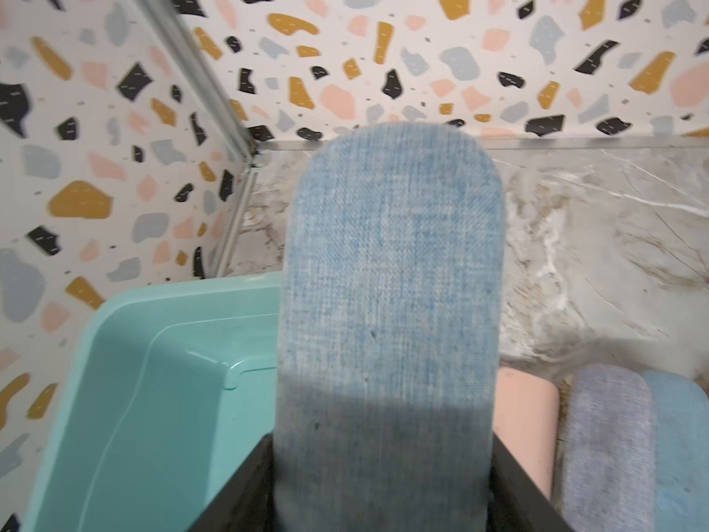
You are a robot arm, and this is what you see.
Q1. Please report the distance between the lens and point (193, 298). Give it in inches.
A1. Measured from the camera, point (193, 298) is 10.2 in away.

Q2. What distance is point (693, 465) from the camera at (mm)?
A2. Along the camera's viewing axis, point (693, 465) is 221 mm out.

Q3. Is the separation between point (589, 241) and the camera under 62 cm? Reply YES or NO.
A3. YES

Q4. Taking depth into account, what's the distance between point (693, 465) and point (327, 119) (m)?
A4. distance from point (693, 465) to point (327, 119) is roughly 0.581 m

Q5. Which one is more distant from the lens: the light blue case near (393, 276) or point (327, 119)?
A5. When the light blue case near (393, 276) and point (327, 119) are compared by camera distance, the farther is point (327, 119).

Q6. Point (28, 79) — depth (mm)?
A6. The distance from the camera to point (28, 79) is 300 mm.

